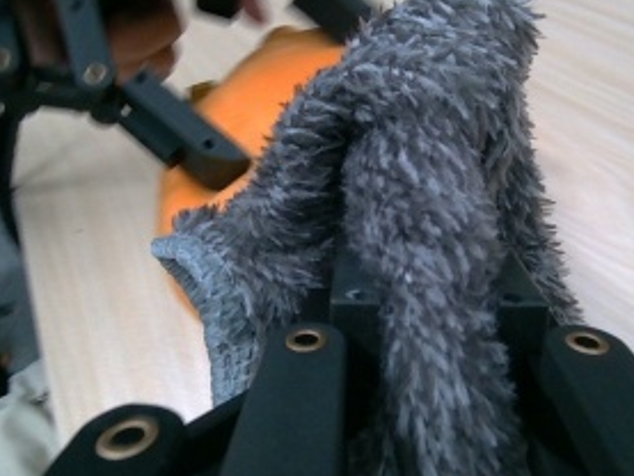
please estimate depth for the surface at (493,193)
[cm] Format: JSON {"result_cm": 8.6}
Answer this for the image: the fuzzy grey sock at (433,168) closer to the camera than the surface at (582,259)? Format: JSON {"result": true}
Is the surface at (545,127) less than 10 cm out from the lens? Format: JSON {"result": false}
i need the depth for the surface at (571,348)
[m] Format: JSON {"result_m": 0.064}
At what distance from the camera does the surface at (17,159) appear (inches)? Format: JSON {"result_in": 14.9}
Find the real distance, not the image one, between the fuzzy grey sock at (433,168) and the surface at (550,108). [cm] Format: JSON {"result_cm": 21.7}
